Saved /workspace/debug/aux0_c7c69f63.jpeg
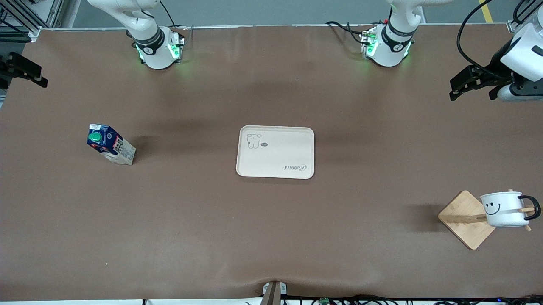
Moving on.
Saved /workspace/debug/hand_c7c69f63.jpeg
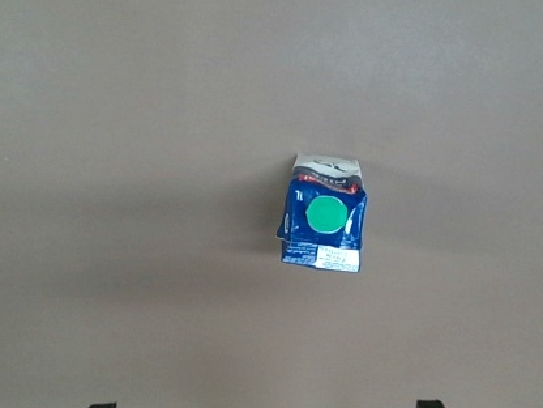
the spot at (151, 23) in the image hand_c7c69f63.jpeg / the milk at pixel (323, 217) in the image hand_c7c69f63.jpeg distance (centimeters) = 34.3
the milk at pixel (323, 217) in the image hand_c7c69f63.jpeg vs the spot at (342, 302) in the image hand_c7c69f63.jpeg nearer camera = milk at pixel (323, 217) in the image hand_c7c69f63.jpeg
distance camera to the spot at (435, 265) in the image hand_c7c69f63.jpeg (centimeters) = 64.0
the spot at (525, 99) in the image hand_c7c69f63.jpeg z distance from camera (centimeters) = 59.4
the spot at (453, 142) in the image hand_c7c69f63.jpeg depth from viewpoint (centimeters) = 61.0
